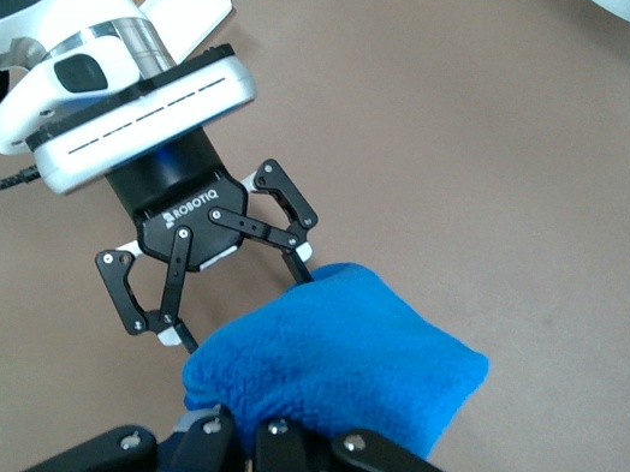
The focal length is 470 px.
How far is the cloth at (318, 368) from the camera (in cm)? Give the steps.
True size ≈ 7.0 cm
Edge pixels: (246, 314), (428, 450)
Size in pixels = √((428 − 246)² + (450 − 314)²) = 227 px
Depth = focal length × true size ÷ size in pixels = 470 × 7.0 ÷ 227 = 14.5 cm
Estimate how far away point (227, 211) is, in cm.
29.0
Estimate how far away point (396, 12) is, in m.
0.57
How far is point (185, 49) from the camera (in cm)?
60.4
